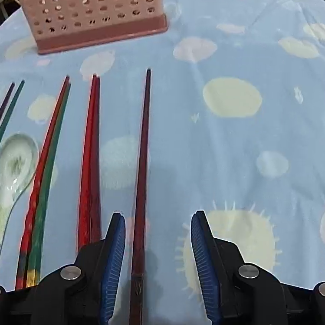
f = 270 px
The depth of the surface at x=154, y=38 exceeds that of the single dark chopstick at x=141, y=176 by 10.8 cm.
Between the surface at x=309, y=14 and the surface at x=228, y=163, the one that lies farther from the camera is the surface at x=309, y=14.
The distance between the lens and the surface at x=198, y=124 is 21.7 cm.
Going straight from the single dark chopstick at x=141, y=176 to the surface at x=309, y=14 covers 35.7 cm.
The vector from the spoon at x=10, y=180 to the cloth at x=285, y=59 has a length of 29.5 cm.
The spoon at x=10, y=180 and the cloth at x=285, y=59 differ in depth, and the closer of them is the spoon.
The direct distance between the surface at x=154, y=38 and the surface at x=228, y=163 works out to 19.7 cm.
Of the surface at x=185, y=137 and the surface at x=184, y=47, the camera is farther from the surface at x=184, y=47.
